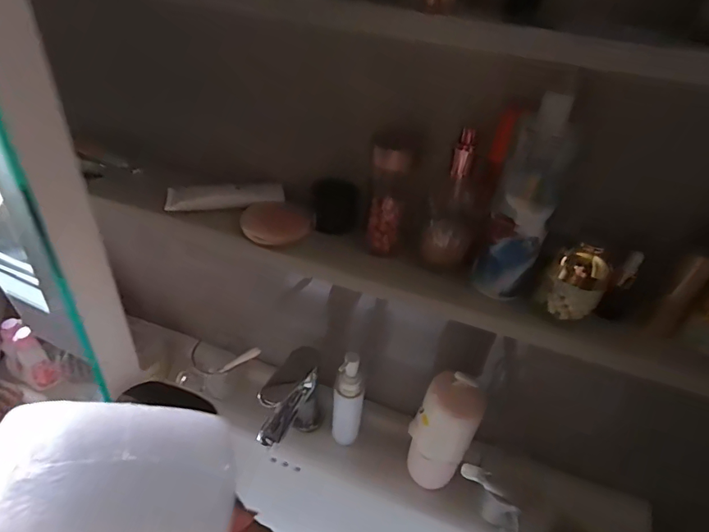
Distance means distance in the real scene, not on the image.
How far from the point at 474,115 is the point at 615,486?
0.512 meters

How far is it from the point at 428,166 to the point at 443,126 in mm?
39

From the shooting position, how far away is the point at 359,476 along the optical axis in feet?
2.213

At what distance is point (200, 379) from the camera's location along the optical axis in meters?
0.687

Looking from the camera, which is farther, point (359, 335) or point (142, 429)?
point (359, 335)

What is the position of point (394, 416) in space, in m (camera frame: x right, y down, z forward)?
(0.060, 0.228, 0.691)

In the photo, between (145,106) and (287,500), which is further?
(287,500)

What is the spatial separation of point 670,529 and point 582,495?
321 millimetres

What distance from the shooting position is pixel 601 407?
24.44 inches

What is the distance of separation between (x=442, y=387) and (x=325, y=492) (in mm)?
268

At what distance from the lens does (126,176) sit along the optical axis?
0.538 meters

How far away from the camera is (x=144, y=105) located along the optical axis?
509 millimetres

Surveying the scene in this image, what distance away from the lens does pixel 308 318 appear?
29.64 inches

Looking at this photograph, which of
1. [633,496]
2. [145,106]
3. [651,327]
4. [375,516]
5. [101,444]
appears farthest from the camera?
[375,516]

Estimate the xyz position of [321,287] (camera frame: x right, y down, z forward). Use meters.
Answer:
(-0.055, 0.036, 0.750)

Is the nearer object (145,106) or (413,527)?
(145,106)

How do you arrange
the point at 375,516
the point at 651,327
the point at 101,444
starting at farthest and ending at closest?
the point at 375,516, the point at 651,327, the point at 101,444

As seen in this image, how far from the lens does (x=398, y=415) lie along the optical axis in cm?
68.9

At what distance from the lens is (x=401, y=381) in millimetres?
695

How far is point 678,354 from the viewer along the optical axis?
15.33 inches

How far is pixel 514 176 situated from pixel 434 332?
367 mm

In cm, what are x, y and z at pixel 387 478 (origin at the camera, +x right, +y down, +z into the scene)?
(4.9, 31.0, 66.6)

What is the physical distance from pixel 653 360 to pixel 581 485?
304 millimetres
